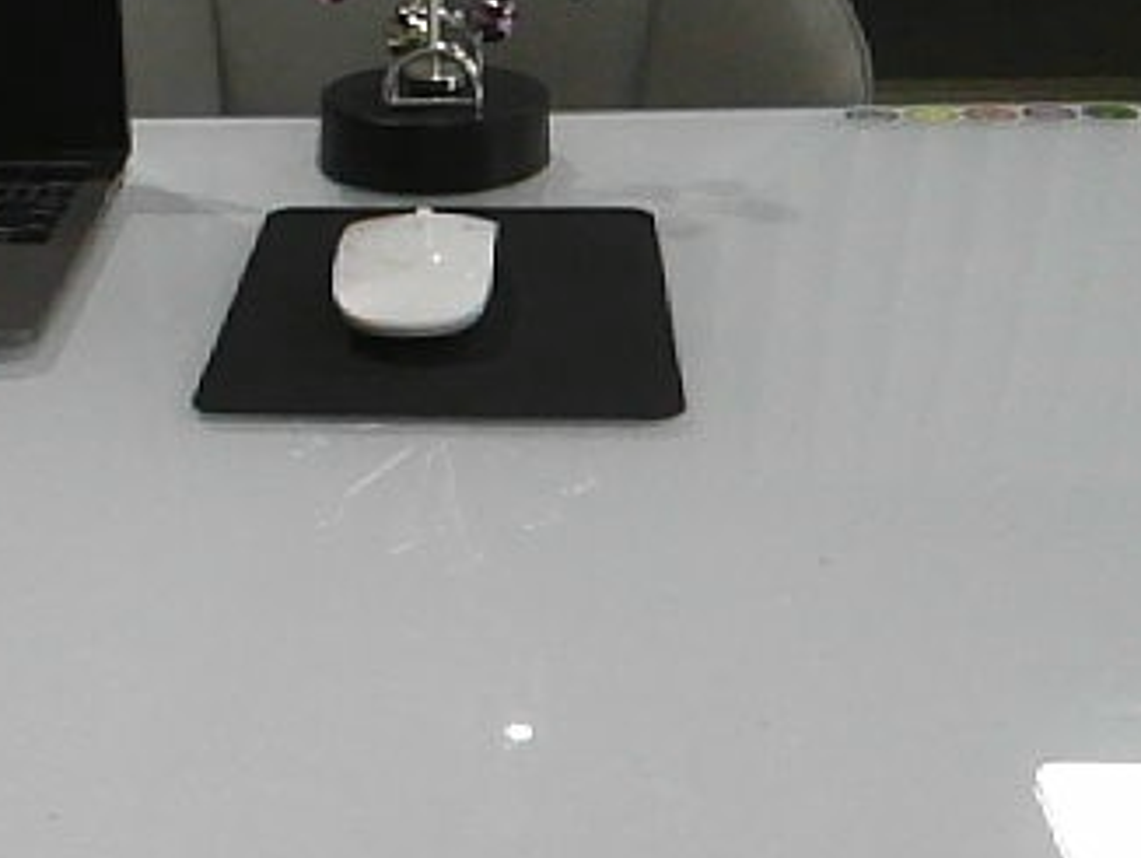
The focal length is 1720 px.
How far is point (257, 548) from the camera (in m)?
0.498
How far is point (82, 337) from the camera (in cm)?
63.2
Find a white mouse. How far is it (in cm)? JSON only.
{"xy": [418, 264], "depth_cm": 62.8}
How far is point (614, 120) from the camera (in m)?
0.841
